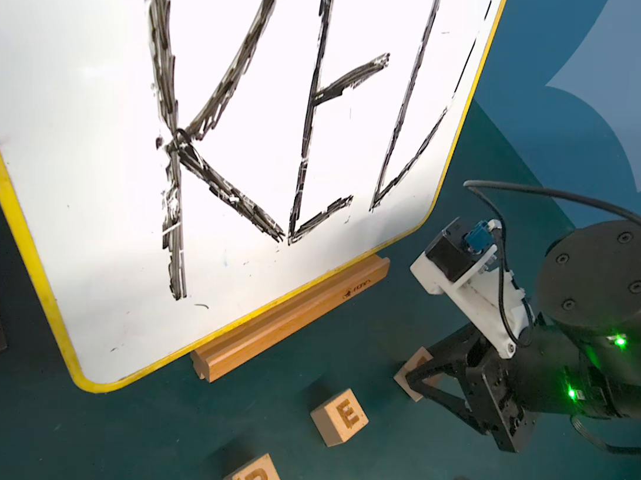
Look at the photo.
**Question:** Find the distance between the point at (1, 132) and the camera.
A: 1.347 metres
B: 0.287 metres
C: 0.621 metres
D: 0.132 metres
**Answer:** D: 0.132 metres

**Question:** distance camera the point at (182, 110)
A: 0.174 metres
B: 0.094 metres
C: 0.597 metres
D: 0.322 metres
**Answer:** A: 0.174 metres

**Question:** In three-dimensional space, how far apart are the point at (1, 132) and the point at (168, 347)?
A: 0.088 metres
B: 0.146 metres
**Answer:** B: 0.146 metres

